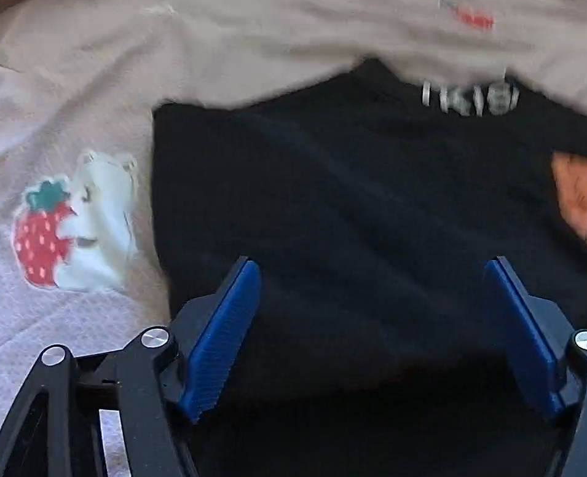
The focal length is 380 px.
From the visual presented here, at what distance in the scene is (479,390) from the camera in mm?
133

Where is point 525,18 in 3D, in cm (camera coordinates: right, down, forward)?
(25.3, -24.0, 31.0)

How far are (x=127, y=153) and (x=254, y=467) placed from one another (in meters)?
0.167

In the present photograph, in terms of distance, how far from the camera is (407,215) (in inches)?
6.36

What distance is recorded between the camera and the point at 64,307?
0.151 m

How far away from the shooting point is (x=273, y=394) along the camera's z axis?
0.415 feet

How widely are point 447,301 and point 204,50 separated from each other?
0.734 ft

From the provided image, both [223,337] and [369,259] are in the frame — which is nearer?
[223,337]

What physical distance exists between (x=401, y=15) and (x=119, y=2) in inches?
10.34

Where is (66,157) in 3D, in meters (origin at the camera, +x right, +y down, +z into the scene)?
(-0.137, -0.040, 0.192)

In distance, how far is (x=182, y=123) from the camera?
0.169 m

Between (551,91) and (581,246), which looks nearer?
(581,246)

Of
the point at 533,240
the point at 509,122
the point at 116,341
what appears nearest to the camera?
the point at 116,341

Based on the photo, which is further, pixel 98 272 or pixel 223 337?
pixel 98 272

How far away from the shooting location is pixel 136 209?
17.9cm

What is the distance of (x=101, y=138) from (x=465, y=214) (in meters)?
0.207

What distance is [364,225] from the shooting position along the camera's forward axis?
0.157m

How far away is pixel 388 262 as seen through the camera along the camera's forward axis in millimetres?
151

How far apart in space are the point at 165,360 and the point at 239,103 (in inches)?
6.95

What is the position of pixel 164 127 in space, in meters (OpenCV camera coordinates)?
(-0.063, -0.050, 0.169)

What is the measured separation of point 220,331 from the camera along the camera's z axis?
0.090 m

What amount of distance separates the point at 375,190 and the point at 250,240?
61mm

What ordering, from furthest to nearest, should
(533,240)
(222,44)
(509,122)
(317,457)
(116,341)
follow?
(222,44)
(509,122)
(533,240)
(116,341)
(317,457)
